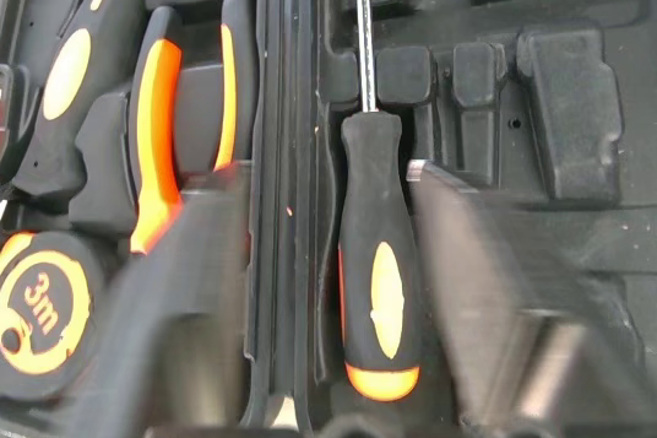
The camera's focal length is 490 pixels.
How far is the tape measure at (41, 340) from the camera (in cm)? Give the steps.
True size ≈ 6.0 cm
Opposite edges: (34, 400), (56, 232)
Size in pixels = √((56 - 34)² + (400 - 232)²) = 169 px
Depth = focal length × true size / size in pixels = 490 × 6.0 / 169 = 17.4 cm
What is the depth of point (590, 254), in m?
0.141
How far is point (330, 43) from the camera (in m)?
0.167
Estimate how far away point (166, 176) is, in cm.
17.8
